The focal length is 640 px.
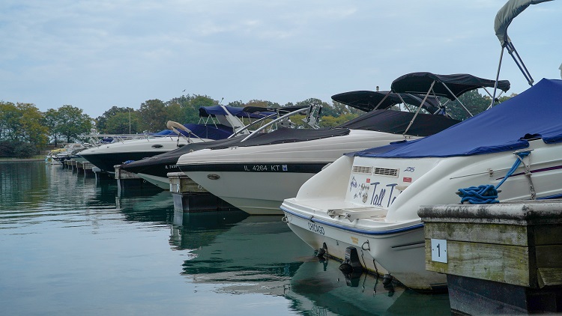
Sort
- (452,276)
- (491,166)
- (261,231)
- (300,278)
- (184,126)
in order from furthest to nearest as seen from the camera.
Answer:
(184,126) → (261,231) → (300,278) → (491,166) → (452,276)

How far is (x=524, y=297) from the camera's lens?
14.1 ft

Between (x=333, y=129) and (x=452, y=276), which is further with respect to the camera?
(x=333, y=129)

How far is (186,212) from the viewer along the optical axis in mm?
15859

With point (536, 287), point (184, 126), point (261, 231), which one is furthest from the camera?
point (184, 126)

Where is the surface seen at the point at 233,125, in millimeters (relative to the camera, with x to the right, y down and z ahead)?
(-1710, -1171, 23078)

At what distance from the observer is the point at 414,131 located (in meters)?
13.3

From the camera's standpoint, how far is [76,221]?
48.3ft

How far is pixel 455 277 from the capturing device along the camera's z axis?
4.98m

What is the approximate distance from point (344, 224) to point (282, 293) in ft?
3.45

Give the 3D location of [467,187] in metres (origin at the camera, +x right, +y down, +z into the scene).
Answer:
(1.77, 0.28, 6.11)

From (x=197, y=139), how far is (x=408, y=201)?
19.6m

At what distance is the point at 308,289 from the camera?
24.4 feet

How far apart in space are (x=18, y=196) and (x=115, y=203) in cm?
520

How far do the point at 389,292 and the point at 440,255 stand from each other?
205 centimetres

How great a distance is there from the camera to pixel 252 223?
13508 millimetres

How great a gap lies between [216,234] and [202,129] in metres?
13.4

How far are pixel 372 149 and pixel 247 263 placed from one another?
2405 millimetres

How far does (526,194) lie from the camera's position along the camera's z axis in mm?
6043

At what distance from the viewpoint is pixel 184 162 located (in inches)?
565

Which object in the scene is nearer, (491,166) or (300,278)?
(491,166)

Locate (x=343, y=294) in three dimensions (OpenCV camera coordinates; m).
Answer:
(0.69, 1.51, 7.07)
